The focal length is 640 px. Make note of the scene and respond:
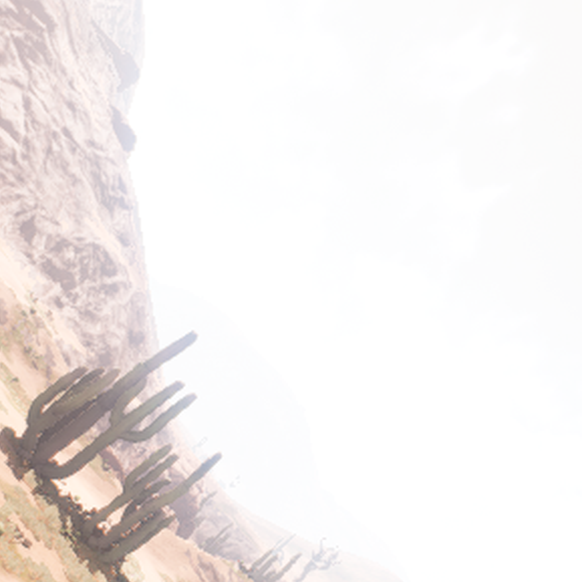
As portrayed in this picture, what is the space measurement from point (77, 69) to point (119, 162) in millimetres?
8365

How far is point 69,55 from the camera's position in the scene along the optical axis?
58.6 metres

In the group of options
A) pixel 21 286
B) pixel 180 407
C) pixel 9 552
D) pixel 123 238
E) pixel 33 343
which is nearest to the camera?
pixel 9 552

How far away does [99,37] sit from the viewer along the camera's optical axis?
69883 mm

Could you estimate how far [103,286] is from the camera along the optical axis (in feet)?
165

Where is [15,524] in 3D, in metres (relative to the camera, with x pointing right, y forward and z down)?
(-4.59, 11.43, 4.01)

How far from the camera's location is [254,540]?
66.4m

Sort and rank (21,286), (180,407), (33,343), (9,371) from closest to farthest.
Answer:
(180,407), (9,371), (33,343), (21,286)

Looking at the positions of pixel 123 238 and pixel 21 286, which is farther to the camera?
pixel 123 238

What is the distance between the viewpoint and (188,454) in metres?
54.0

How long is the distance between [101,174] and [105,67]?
1616cm

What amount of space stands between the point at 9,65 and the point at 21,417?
34.1 m

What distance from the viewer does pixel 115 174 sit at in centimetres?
6104

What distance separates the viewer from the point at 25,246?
45.6 meters

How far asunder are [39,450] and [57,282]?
30.5 meters

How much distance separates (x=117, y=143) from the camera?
6356 cm

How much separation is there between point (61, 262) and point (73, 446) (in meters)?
22.7

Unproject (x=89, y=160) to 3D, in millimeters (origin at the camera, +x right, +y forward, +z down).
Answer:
(-15967, 55842, -10492)

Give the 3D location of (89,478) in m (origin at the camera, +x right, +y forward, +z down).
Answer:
(-7.58, 25.74, 7.32)

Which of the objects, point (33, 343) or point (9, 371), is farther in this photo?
point (33, 343)

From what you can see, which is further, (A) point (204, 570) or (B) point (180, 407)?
(A) point (204, 570)

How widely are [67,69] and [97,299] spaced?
20.2 metres

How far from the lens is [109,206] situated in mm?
59019
